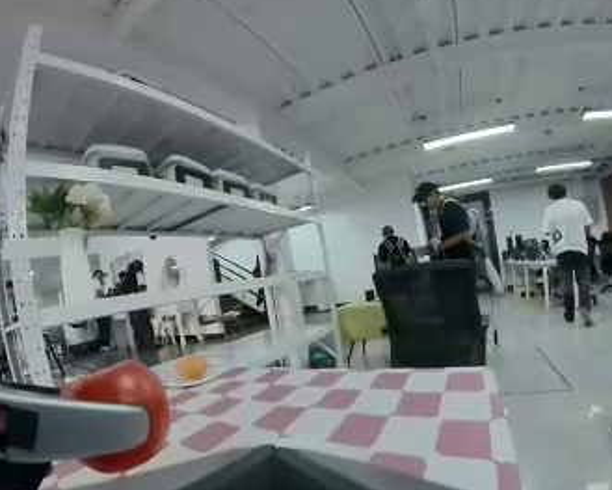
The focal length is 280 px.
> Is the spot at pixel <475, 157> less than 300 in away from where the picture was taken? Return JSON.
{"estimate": true}
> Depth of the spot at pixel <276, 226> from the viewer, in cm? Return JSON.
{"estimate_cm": 211.6}
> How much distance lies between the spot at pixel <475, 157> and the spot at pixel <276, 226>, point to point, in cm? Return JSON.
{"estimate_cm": 483.4}
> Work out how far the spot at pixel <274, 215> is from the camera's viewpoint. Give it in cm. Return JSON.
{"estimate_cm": 173.9}
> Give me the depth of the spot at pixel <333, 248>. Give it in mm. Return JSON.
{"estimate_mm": 5501}
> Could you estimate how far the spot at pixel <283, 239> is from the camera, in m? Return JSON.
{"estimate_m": 2.490}
